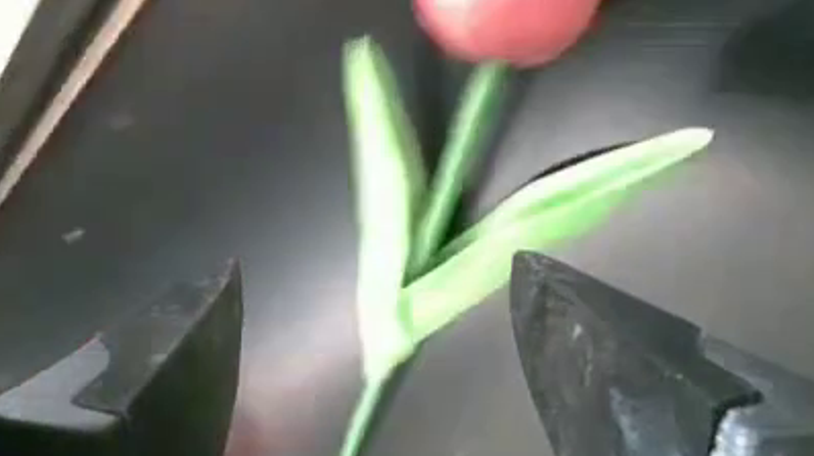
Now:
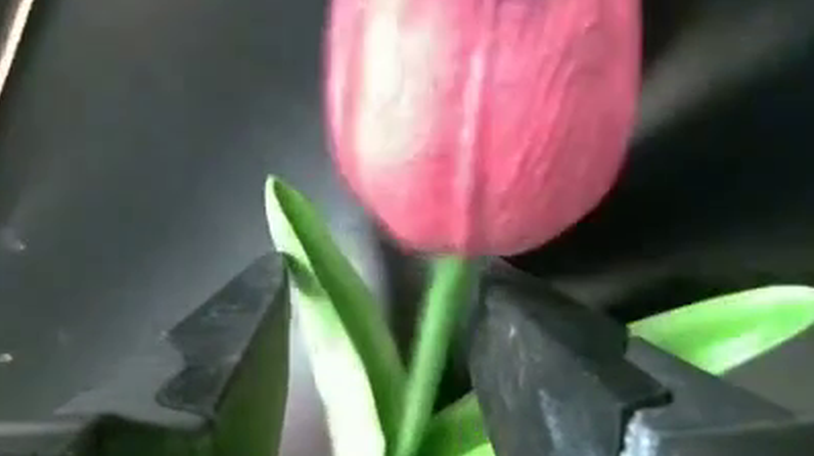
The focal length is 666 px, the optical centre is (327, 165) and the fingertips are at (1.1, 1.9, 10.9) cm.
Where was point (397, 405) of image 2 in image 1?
[423, 212]
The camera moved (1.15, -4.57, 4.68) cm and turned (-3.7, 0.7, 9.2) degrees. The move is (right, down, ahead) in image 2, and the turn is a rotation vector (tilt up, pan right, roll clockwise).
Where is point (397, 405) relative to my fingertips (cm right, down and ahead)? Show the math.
Match in image 1: (423, 212)
Lens distortion: small
With the camera's turn undone = (423, 212) rotated by (3.7, -0.7, -9.2) degrees = (417, 154)
Parallax in y = 154 - 405 = -251 px
Pixels from centre = 154 - 165 = -11 px
Depth = (focal length * move down - pixels from centre * move ahead) / parallax = (666 * (-4.57) - (-11) * 4.68) / (-251) = (-3043.62 - (-51.48)) / (-251) = -2992.14 / (-251) = 11.9 cm
Right of the camera = (x - centre x) * depth / focal length = (397 - 327) * 11.9 / 666 = 1.3 cm
Down from the camera = (y - centre y) * depth / focal length = (405 - 165) * 11.9 / 666 = 4.3 cm
From the fingertips = (right, down, depth) - fingertips = (1.3, 4.3, 11.9) - (1.1, 1.9, 10.9) = (0.2, 2.4, 1.0) cm
Between the fingers? no
